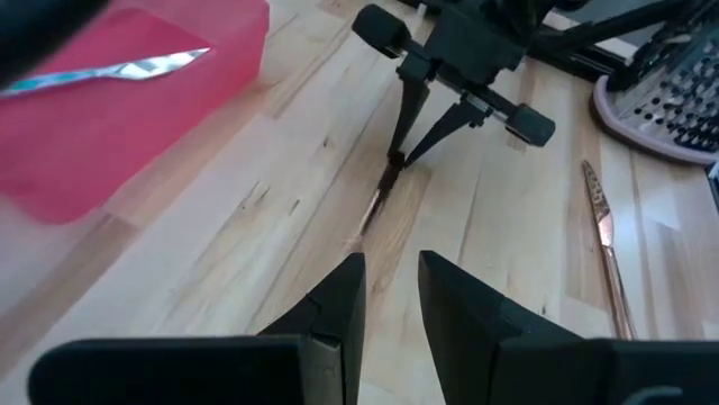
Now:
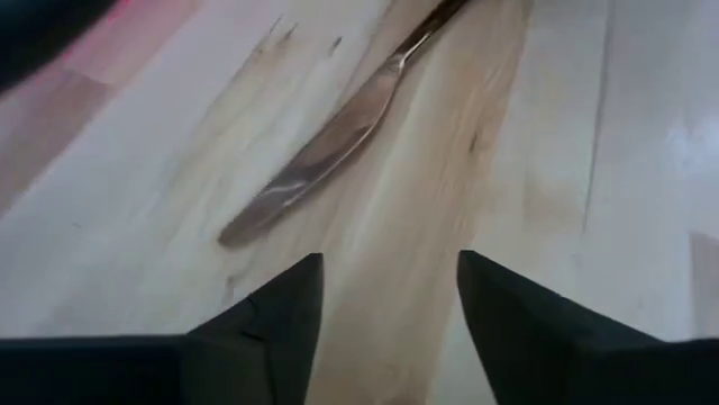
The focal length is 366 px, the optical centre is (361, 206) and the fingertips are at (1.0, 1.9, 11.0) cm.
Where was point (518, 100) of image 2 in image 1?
[407, 257]
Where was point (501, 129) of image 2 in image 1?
[394, 277]
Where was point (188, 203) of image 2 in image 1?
[186, 321]
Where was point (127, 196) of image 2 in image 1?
[145, 314]
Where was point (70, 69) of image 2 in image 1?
[108, 211]
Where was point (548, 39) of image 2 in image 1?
[433, 212]
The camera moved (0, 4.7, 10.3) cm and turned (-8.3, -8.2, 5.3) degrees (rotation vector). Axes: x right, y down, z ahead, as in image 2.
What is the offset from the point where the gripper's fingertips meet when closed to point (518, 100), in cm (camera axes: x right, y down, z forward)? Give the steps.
In image 1: (407, 257)
Lens distortion: small
Corrected for the turn = (407, 257) rotated by (8.3, 8.2, -5.3) degrees = (463, 197)
Shift in y = 197 − 100 = 97 px
Pixels from centre = 197 − 206 = -9 px
Depth = (focal length × move down − pixels from centre × move ahead) ÷ shift = (366 × 4.7 − (-9) × 10.3) ÷ 97 = (1720.2 − (-92.7)) ÷ 97 = 1812.9 ÷ 97 = 18.7 cm
Right of the camera = (x − centre x) × depth ÷ focal length = (518 − 361) × 18.7 ÷ 366 = 8.0 cm
Down from the camera = (y − centre y) × depth ÷ focal length = (100 − 206) × 18.7 ÷ 366 = -5.4 cm
Offset = (right, down, depth) − fingertips = (8.0, -5.4, 18.7) − (1.0, 1.9, 11.0) = (7.0, -7.3, 7.7) cm
Would the fingertips close on that exact spot? no
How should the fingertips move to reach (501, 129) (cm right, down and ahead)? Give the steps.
In image 1: (394, 277)
Lens distortion: small
Corrected for the turn = (394, 277) rotated by (8.3, 8.2, -5.3) degrees = (451, 218)
Shift in y = 218 − 129 = 89 px
Pixels from centre = 218 − 206 = 12 px
Depth = (focal length × move down − pixels from centre × move ahead) ÷ shift = (366 × 4.7 − 12 × 10.3) ÷ 89 = (1720.2 − 123.6) ÷ 89 = 1596.6 ÷ 89 = 17.9 cm
Right of the camera = (x − centre x) × depth ÷ focal length = (501 − 361) × 17.9 ÷ 366 = 6.8 cm
Down from the camera = (y − centre y) × depth ÷ focal length = (129 − 206) × 17.9 ÷ 366 = -3.8 cm
Offset = (right, down, depth) − fingertips = (6.8, -3.8, 17.9) − (1.0, 1.9, 11.0) = (5.8, -5.7, 6.9) cm
Would the fingertips close on that exact spot? no
